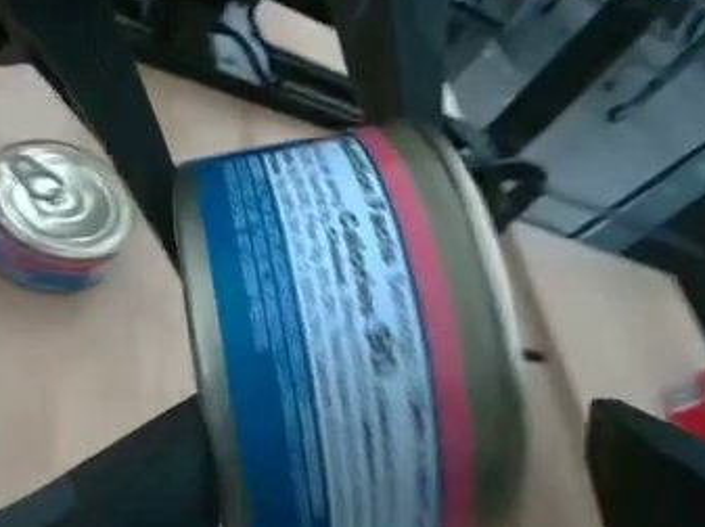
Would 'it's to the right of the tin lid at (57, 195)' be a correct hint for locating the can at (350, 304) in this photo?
Yes
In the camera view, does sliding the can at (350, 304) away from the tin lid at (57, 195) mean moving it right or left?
Right
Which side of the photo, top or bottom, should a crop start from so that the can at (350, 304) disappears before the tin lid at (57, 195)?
Bottom
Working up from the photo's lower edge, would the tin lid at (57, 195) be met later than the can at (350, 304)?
Yes
